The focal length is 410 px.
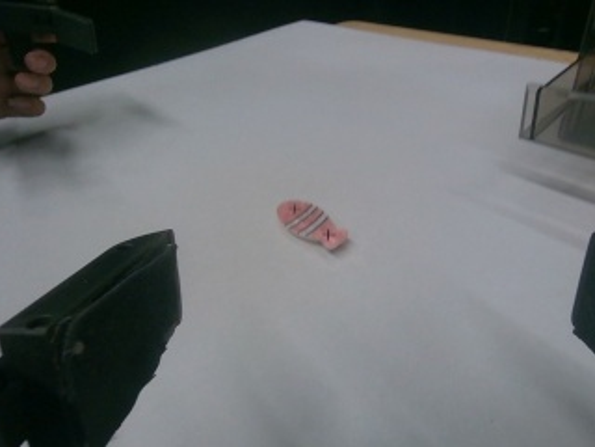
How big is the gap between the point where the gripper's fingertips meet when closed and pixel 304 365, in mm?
73

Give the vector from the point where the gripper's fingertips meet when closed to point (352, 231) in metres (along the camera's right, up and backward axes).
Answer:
(0.012, 0.002, -0.110)

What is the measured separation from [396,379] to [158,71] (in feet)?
1.673

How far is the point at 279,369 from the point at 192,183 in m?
0.168

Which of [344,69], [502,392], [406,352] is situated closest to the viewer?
[502,392]

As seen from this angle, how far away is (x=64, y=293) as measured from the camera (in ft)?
0.212

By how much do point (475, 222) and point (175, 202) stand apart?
188 mm

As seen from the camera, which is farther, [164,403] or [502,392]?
[164,403]

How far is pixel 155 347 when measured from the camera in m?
0.078

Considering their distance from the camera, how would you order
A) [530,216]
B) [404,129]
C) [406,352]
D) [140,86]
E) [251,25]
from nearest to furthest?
[406,352] → [530,216] → [404,129] → [140,86] → [251,25]

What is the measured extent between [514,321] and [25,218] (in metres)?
0.305

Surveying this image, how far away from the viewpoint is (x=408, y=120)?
317mm

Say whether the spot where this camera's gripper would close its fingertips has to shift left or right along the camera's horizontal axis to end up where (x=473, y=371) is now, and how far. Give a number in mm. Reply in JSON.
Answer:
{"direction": "right", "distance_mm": 47}

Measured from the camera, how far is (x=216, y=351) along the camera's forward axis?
17.6cm

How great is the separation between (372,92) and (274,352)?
0.928 feet

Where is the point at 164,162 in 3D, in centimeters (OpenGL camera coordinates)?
(-10.2, 4.7, -32.4)

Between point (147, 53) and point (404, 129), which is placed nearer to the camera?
point (404, 129)

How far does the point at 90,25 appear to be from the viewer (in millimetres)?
330

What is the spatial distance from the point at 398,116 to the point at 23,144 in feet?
1.136

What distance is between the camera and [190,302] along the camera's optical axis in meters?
0.201

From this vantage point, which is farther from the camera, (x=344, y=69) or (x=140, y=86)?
(x=140, y=86)

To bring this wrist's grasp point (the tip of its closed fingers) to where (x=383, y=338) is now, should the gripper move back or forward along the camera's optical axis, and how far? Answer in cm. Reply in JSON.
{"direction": "forward", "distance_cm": 5.4}

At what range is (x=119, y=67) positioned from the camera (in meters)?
0.577

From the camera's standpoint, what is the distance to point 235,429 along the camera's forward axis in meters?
0.147

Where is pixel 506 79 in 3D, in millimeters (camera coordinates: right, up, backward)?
(192, 132, -353)

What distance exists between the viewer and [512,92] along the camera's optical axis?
12.92 inches

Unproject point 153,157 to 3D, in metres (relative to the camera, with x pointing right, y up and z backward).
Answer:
(-0.114, 0.053, -0.335)
